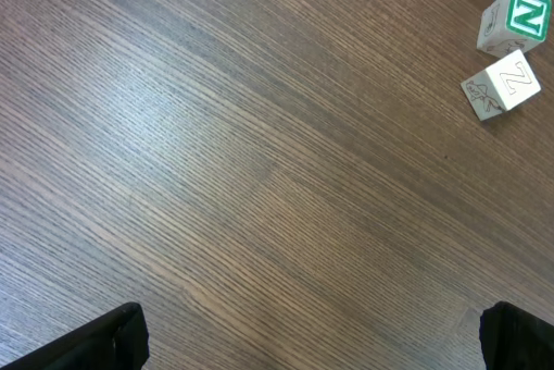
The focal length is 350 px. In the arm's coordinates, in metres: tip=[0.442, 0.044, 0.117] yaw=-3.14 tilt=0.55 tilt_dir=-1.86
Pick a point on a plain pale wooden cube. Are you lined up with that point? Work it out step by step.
Plain pale wooden cube: at (504, 85)
Spot straight below the gripper: (283, 263)
Gap right in the image ≈ 0.136 m
Gap up in the image ≈ 0.115 m
Image right, in the arm's axes = (cos(yaw), sin(yaw)) = (cos(-3.14), sin(-3.14)) = (-1.000, -0.002)
Image up, in the arm's axes = (-sin(yaw), cos(yaw)) = (0.002, -1.000)
Move = gap right × image right + gap up × image up = 0.136 × (-1.000, -0.002) + 0.115 × (0.002, -1.000) = (-0.136, -0.115) m
New position = tip + move = (0.442, 0.044) + (-0.136, -0.115) = (0.306, -0.071) m
Length of the move = √((-0.136)² + (-0.115)²) = 0.178 m
Lined up (within 0.02 m)? 0.178 ≥ 0.02, so no
